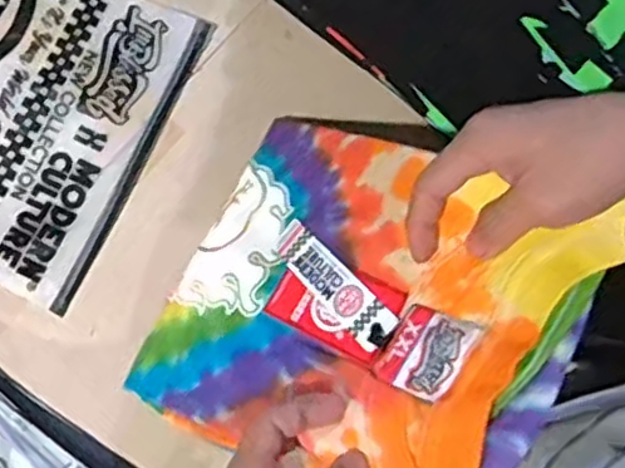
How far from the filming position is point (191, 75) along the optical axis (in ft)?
1.967

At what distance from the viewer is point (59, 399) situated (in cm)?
56.7

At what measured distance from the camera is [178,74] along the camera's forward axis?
59.4 centimetres

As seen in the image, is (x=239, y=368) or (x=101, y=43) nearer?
(x=239, y=368)

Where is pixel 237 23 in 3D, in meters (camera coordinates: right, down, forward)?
(-0.060, -0.168, 0.609)

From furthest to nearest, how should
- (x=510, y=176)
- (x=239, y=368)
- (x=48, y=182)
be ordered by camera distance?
(x=48, y=182), (x=239, y=368), (x=510, y=176)

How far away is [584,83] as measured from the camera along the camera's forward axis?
48.3 centimetres

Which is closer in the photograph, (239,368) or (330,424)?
(330,424)

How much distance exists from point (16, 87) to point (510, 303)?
0.394 meters

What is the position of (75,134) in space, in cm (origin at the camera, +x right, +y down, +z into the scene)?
(-18.2, -7.6, 58.4)

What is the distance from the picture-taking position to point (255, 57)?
60.7 centimetres

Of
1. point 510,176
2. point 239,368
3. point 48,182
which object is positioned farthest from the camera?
point 48,182

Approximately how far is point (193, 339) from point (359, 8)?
0.253 m

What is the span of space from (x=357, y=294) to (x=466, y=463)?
0.390 ft

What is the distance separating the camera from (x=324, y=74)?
60.5 cm

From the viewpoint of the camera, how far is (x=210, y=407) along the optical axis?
471 mm

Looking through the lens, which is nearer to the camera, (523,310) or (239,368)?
(523,310)

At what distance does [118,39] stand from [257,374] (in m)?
0.291

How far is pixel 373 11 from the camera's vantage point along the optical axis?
0.536 m

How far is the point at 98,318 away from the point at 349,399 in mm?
226

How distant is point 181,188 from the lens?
58.8cm

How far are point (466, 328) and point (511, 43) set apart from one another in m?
0.174

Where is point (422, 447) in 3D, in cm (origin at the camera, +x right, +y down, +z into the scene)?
(5.2, 10.3, 40.7)
